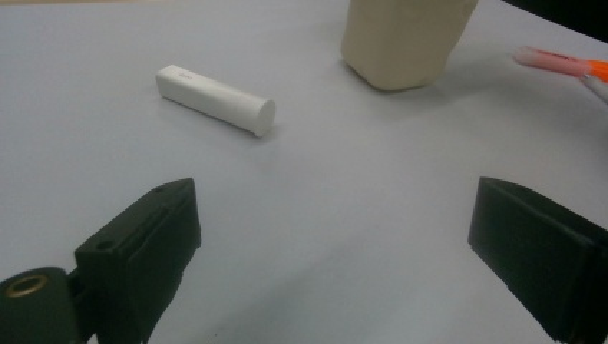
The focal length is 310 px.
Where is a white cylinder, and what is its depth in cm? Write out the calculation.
Position in the image: (215, 101)
Edge pixels: (156, 73), (273, 122)
Size in the image = sqrt((273 - 156)**2 + (122 - 73)**2) = 127 px
Physical size ~ 9.1 cm
Depth = focal length * physical size / size in the image = 310 * 9.1 / 127 = 22.2 cm
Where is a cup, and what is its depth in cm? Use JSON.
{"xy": [402, 43], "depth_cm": 24.3}
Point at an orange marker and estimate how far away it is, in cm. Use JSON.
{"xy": [567, 65], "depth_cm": 35.9}
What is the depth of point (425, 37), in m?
0.24
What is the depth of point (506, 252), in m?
0.08
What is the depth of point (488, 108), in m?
0.29
